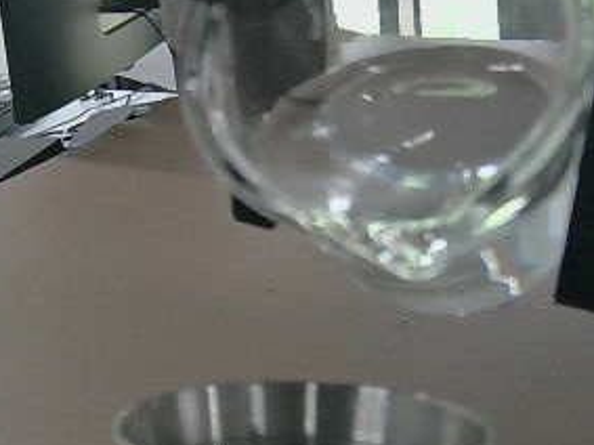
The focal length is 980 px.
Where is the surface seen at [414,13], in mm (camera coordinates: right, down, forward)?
(14, -25, 120)

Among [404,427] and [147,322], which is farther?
[147,322]

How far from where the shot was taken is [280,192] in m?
0.124

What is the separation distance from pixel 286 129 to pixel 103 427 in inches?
15.52

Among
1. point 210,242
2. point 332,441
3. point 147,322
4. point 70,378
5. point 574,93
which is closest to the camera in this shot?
point 574,93

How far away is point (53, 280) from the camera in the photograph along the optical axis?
2.186ft

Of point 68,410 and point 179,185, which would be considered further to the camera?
point 179,185

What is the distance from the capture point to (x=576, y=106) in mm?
120

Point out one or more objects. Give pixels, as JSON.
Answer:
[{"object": "glass cup", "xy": [389, 70]}]

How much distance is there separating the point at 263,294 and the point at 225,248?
85 millimetres

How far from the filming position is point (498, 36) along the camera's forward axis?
0.118m

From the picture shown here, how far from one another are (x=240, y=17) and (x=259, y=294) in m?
0.506

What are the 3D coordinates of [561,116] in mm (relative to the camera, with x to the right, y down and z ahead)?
(31, -12, 119)

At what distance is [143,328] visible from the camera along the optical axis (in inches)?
23.21

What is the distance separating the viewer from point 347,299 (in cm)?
60.9

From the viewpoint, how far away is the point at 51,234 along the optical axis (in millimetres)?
749

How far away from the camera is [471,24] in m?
0.119

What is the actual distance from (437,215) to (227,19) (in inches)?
1.41
